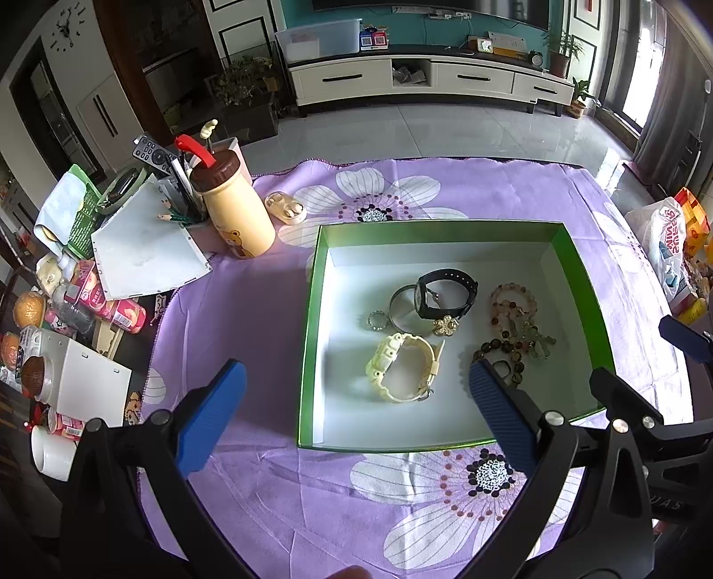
**which one closer to camera, the cream watch at (403, 372) or the black watch at (445, 293)?**
It looks like the cream watch is nearer.

**Tell me how far into the scene the earbud case at (285, 206) sits, measured from the camera. Measure in cm.**
It's 37.6 cm away.

**Depth reading at the gold flower brooch at (445, 326) (cm)?**
The gold flower brooch at (445, 326) sits about 25.7 cm away.

**Say the depth of the surface at (468, 214). Measure in cm.**
I'd say 35.4 cm.

**How far is the white floor at (512, 135) from where the picture was taken (cm)?**
About 126.6 cm from the camera.

**Length of the straight line joining the gold flower brooch at (445, 326) and the red spout at (196, 150) (cm)?**
roughly 32.7 cm

**does the camera sit more than 12 cm from the surface at (225, 152)**
Yep

**How far is the black watch at (445, 293) away from the cream watch at (403, 372) (cm)?**
About 10.0 cm.

